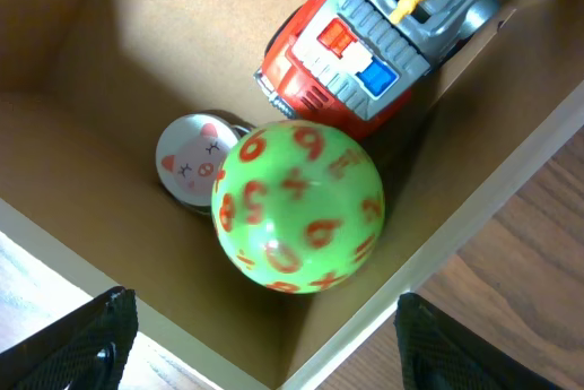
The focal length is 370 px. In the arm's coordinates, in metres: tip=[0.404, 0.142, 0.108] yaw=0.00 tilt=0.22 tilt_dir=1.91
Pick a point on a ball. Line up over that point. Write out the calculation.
Ball: at (297, 197)
Going straight down, the gripper lands at: (269, 270)
Offset right in the image ≈ 0.008 m
Offset up in the image ≈ 0.025 m
Image right, in the arm's axes = (cos(yaw), sin(yaw)) = (cos(0.00), sin(0.00)) = (1.000, 0.000)
Image up, in the arm's axes = (-sin(yaw), cos(yaw)) = (0.000, 1.000)
Move = offset right * image right + offset up * image up = 0.008 * (1.000, 0.000) + 0.025 * (0.000, 1.000) = (0.008, 0.025) m
Target = tip + move = (0.404, 0.142) + (0.008, 0.025) = (0.412, 0.167) m
Length of the move = sqrt(0.008^2 + 0.025^2) = 0.026 m
Lined up before moving (within 0.02 m)? 0.026 >= 0.02, so no
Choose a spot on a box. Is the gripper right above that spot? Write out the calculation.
Box: at (57, 69)
Going straight down, the gripper lands at: (269, 270)
Offset right in the image ≈ -0.125 m
Offset up in the image ≈ 0.073 m
Image right, in the arm's axes = (cos(yaw), sin(yaw)) = (cos(0.00), sin(0.00)) = (1.000, 0.000)
Image up, in the arm's axes = (-sin(yaw), cos(yaw)) = (0.000, 1.000)
Move = offset right * image right + offset up * image up = -0.125 * (1.000, 0.000) + 0.073 * (0.000, 1.000) = (-0.125, 0.073) m
Target = tip + move = (0.404, 0.142) + (-0.125, 0.073) = (0.279, 0.215) m
Length of the move = sqrt((-0.125)^2 + 0.073^2) = 0.145 m
Lined up (within 0.02 m)? 0.145 >= 0.02, so no
